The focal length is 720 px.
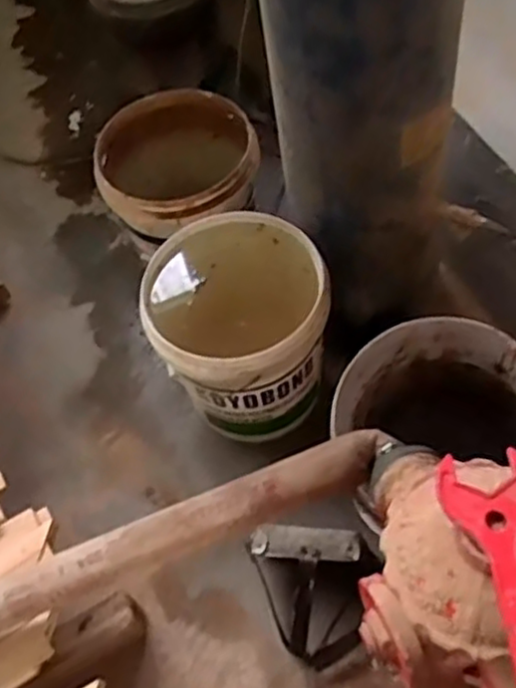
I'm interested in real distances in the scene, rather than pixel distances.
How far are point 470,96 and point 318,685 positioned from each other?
975mm

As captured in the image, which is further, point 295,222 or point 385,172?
point 295,222

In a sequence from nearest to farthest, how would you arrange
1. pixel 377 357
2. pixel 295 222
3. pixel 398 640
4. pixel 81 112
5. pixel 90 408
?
pixel 398 640
pixel 377 357
pixel 295 222
pixel 90 408
pixel 81 112

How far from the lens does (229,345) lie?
110.8 centimetres

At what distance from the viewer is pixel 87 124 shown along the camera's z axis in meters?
1.75

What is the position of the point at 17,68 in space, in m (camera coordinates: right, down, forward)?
(-0.617, -0.708, 1.860)

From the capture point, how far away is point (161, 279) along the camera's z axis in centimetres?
120.8

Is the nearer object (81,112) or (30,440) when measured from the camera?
(30,440)

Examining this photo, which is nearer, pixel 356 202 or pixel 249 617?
pixel 356 202

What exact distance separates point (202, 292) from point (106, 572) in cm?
45.3

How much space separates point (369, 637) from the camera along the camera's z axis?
2.836 ft

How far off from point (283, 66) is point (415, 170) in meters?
0.24

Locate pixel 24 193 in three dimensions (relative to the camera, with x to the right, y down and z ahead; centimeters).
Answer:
(-54.2, -34.9, 168.4)

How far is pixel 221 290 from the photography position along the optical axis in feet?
3.81

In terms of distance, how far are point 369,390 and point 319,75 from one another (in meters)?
0.47

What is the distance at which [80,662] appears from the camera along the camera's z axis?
43.41 inches

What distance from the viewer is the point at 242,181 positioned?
1.21 meters

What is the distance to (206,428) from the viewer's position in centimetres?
137.4

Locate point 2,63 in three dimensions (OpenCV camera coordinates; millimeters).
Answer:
(-666, -732, 1891)

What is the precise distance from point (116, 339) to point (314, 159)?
610 mm

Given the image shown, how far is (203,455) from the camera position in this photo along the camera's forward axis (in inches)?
53.73

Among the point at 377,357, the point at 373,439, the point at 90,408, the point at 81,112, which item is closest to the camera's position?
the point at 373,439

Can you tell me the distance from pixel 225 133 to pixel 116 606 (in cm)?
83.6
